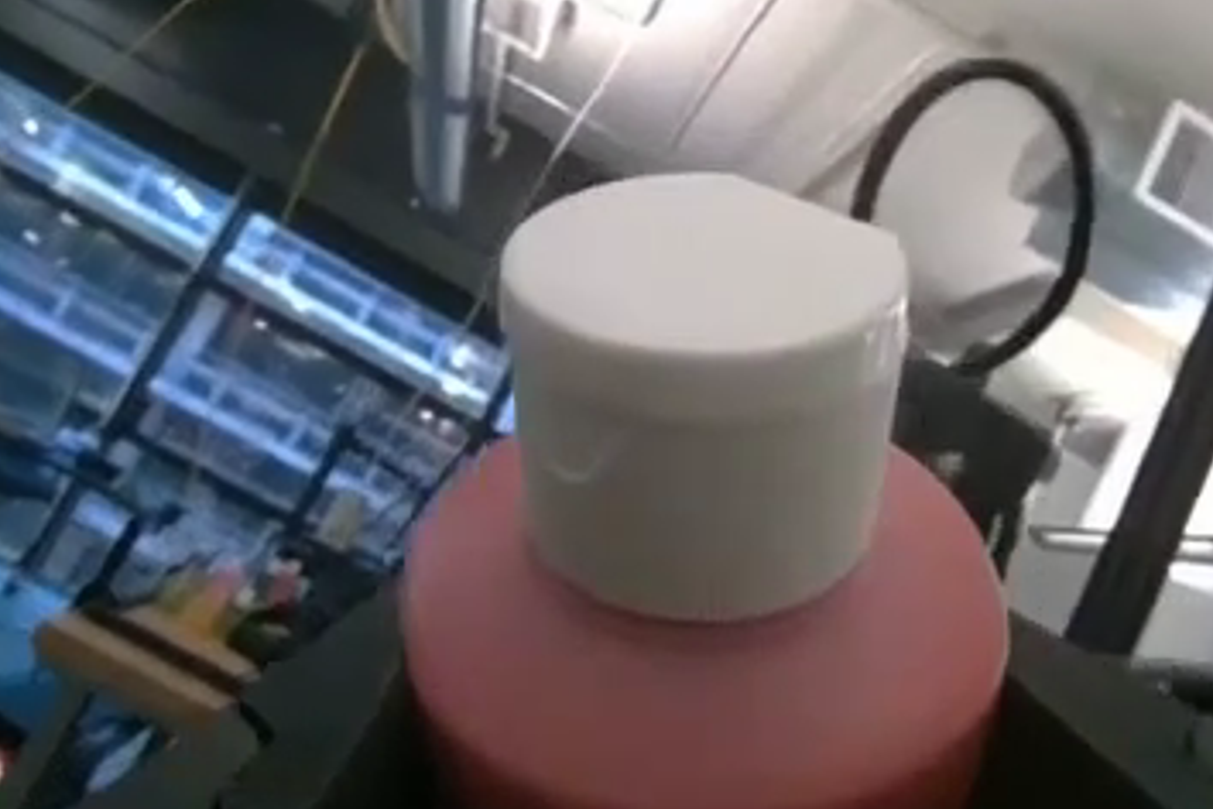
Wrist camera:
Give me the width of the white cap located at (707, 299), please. 2.4 centimeters
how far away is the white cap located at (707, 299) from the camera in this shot 6.9 centimeters
